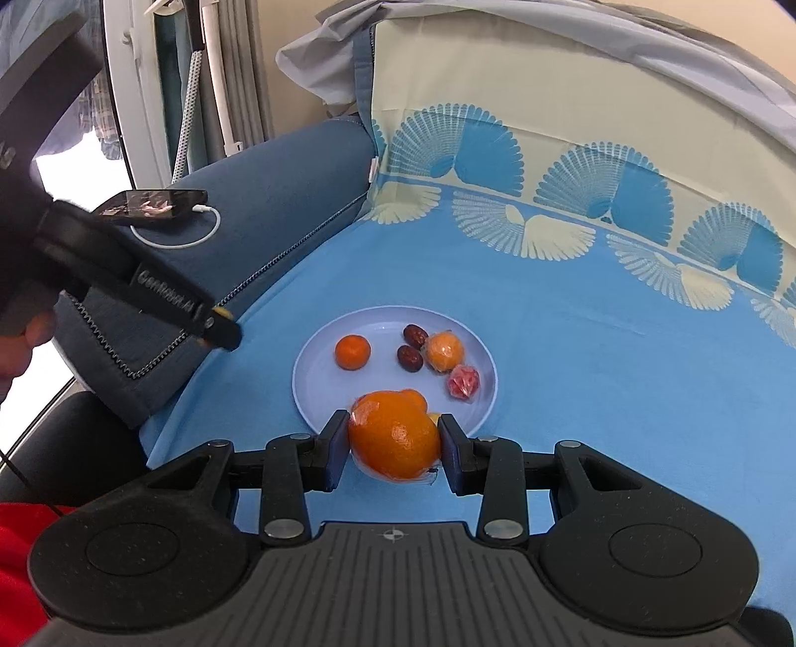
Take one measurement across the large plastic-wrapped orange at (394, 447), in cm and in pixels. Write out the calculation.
Actual span ~ 3.3 cm
Edge pixels: (391, 390), (397, 481)
Span in pixels = sqrt((397 - 391)**2 + (481 - 390)**2) = 91 px
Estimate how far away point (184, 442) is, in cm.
30.4
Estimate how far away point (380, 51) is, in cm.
57.7
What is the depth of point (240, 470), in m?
0.09
